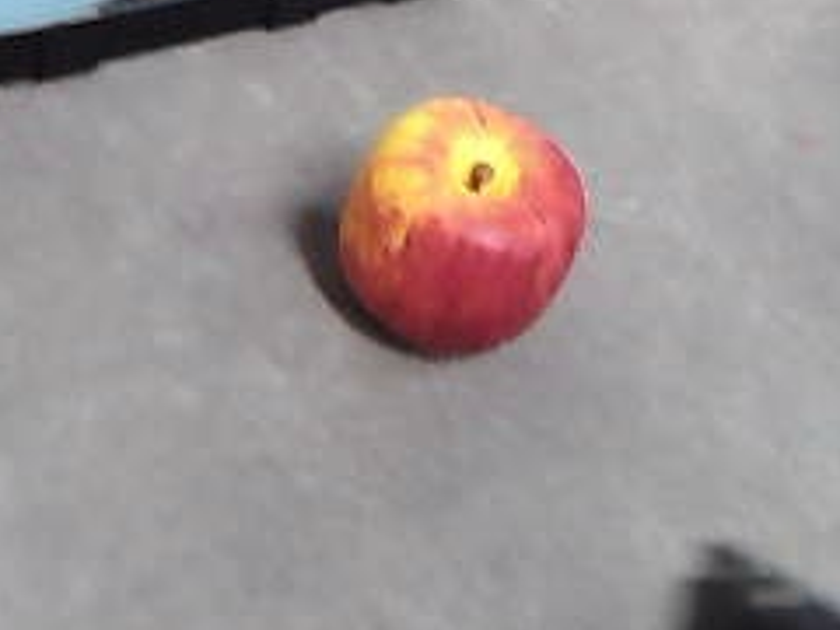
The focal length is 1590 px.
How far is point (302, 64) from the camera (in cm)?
58.4
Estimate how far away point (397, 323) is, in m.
0.485
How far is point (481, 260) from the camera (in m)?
0.463
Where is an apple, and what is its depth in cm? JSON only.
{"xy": [467, 208], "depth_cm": 46.2}
